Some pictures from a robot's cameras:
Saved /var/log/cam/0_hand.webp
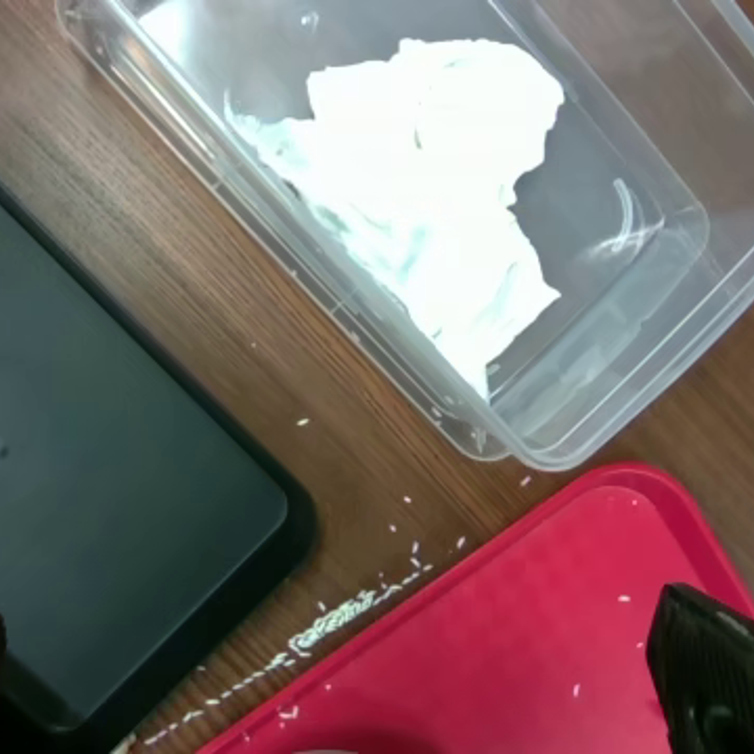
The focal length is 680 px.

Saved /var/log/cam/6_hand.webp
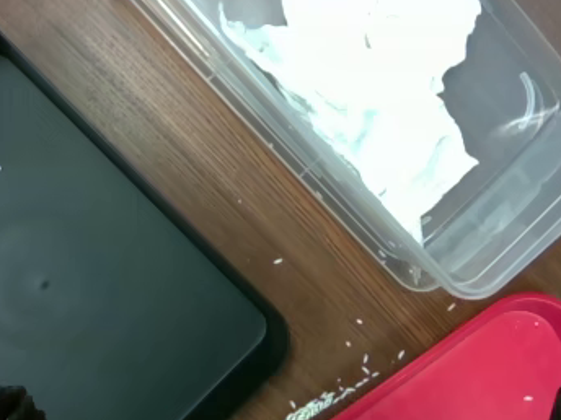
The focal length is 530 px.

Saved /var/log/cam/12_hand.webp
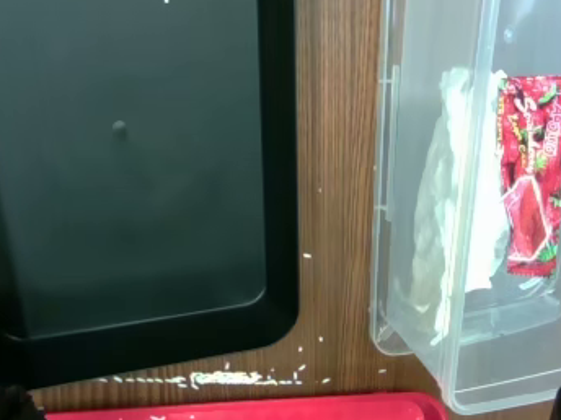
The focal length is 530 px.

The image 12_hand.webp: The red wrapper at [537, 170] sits 34.4 cm from the camera.
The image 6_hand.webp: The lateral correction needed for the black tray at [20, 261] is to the left.
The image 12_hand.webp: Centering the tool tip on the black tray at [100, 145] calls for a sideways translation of 11.0 cm to the left.
